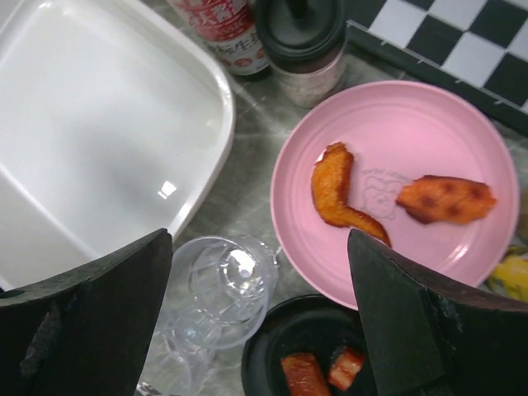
direction to move the pink plate at (406,131) to reach the round black lid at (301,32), left or right: left
The vertical direction in the picture that takes the pink plate at (406,131) to the chessboard at (463,45) is up.
The answer for where the pink plate at (406,131) is vertically in the image relative to the round black lid is down.
To place the round black lid at the chessboard at (463,45), the robot would have to move it horizontally to the right in the image.
